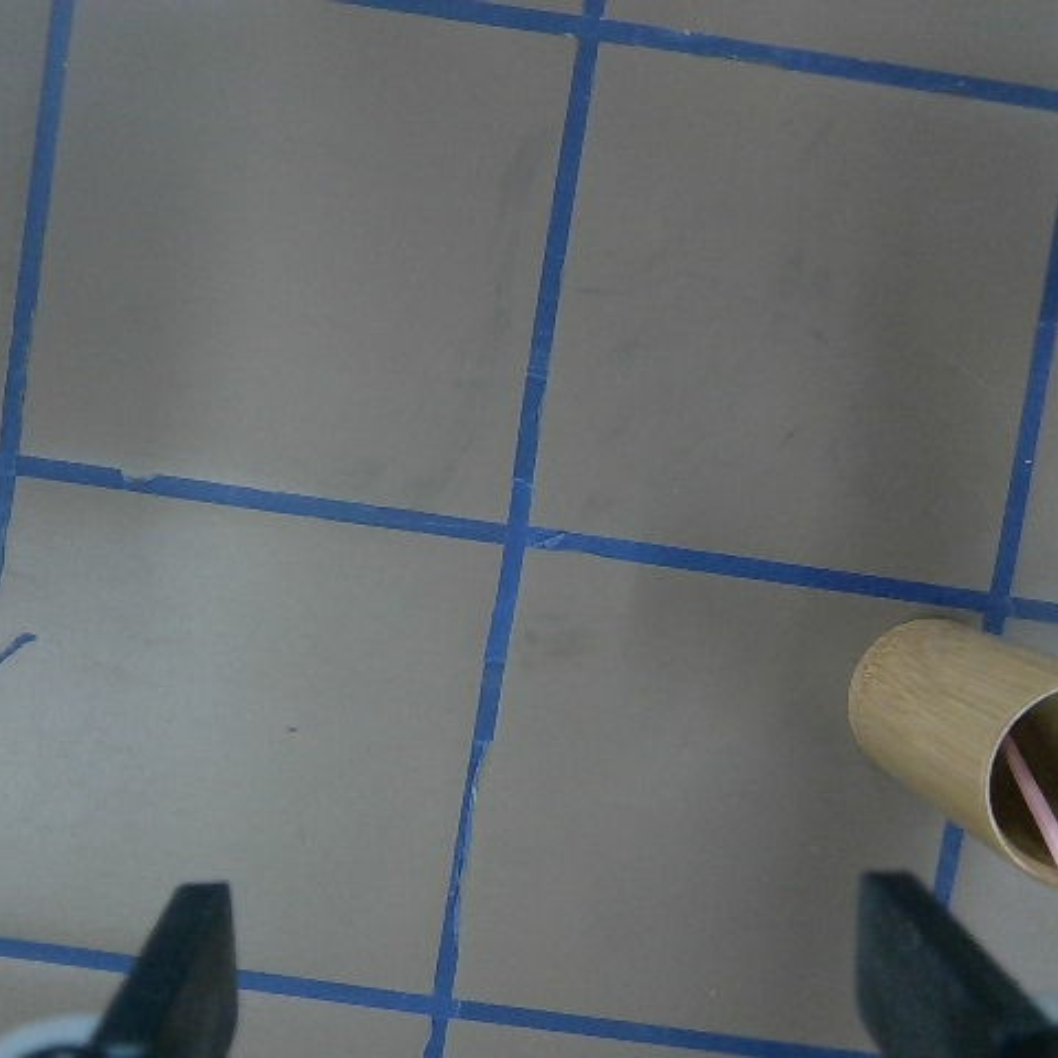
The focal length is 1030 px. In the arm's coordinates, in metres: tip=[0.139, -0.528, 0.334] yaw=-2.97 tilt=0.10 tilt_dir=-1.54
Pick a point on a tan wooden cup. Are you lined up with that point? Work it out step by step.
Tan wooden cup: pixel (940, 688)
Where the gripper would land: (482, 637)
Error right in the picture ≈ 0.188 m
Error up in the picture ≈ -0.017 m
Picture right, in the arm's axes = (cos(yaw), sin(yaw)) = (cos(-2.97), sin(-2.97)) = (-0.985, -0.171)
Picture up, in the arm's axes = (-sin(yaw), cos(yaw)) = (0.171, -0.985)
Move = error right × picture right + error up × picture up = 0.188 × (-0.985, -0.171) + (-0.017) × (0.171, -0.985) = (-0.188, -0.015) m
New position = tip + move = (0.139, -0.528) + (-0.188, -0.015) = (-0.049, -0.543) m
Distance to move = √((-0.188)² + (-0.015)²) = 0.189 m
Lined up (within 0.02 m)? 0.189 ≥ 0.02, so no
